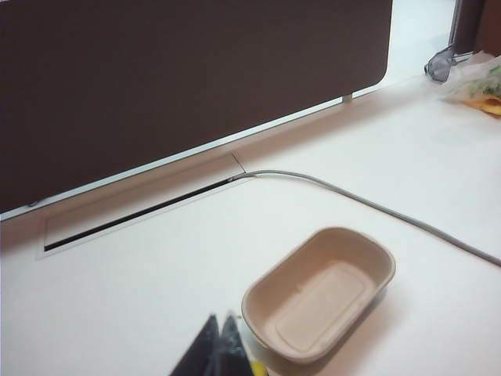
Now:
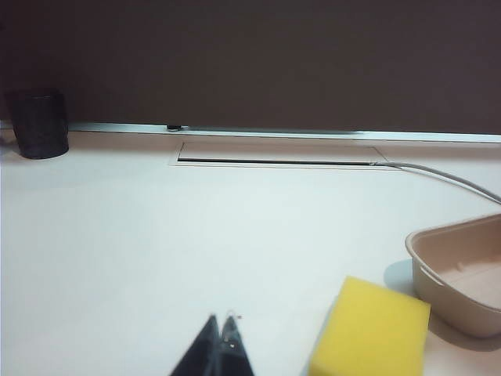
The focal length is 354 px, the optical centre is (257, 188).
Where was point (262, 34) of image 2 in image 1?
[77, 95]
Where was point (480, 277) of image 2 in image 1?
[313, 293]
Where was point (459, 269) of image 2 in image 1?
[298, 290]
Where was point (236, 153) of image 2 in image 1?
[102, 215]
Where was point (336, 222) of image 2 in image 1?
[201, 273]
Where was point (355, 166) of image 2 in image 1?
[216, 188]
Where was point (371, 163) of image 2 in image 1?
[229, 179]
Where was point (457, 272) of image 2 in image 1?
[297, 295]
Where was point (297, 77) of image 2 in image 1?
[133, 119]
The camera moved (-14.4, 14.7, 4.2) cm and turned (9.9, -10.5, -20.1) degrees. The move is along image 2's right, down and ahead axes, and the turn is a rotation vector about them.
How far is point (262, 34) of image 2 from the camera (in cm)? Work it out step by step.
Same point in image 1: (77, 95)
Lens distortion: small
Corrected for the turn = (77, 95) rotated by (-9.9, 10.5, 20.1) degrees = (184, 121)
Parallax in y = 121 - 34 = 87 px
Pixels from centre = 121 - 188 = -67 px
Depth = (focal length · move down - pixels from centre · move ahead) / parallax = (354 · 14.7 - (-67) · 4.2) / 87 = (5203.8 - (-281.4)) / 87 = 5485.2 / 87 = 63.0 cm
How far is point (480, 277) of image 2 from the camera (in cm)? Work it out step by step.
Same point in image 1: (313, 293)
Lens distortion: small
Corrected for the turn = (313, 293) rotated by (-9.9, 10.5, 20.1) degrees = (331, 395)
Parallax in x = 331 - 480 = -149 px
Pixels from centre = 331 - 257 = 74 px
Depth = (focal length · move right - pixels from centre · move ahead) / parallax = (354 · (-14.4) - 74 · 4.2) / (-149) = (-5097.6 - 310.8) / (-149) = -5408.4 / (-149) = 36.3 cm
